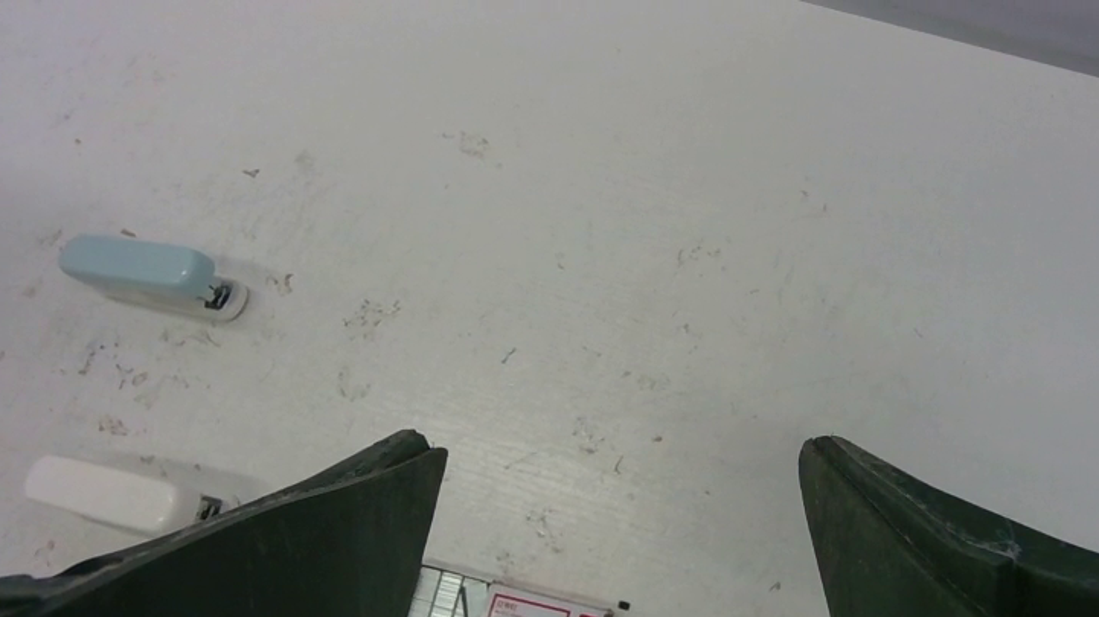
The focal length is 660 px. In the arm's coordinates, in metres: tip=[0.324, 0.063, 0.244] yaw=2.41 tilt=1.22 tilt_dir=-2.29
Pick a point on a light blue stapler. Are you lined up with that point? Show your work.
Light blue stapler: at (157, 274)
Where the gripper would land if lowered straight down: (642, 542)
Gap right in the picture ≈ -0.287 m
Gap up in the picture ≈ 0.149 m
Picture right, in the arm's axes = (cos(yaw), sin(yaw)) = (cos(2.41), sin(2.41)) = (-0.744, 0.668)
Picture up, in the arm's axes = (-sin(yaw), cos(yaw)) = (-0.668, -0.744)
Move = gap right × picture right + gap up × picture up = -0.287 × (-0.744, 0.668) + 0.149 × (-0.668, -0.744) = (0.114, -0.303) m
New position = tip + move = (0.324, 0.063) + (0.114, -0.303) = (0.438, -0.240) m
Length of the move = √(0.114² + (-0.303)²) = 0.324 m
Lined up (within 0.02 m)? 0.324 ≥ 0.02, so no
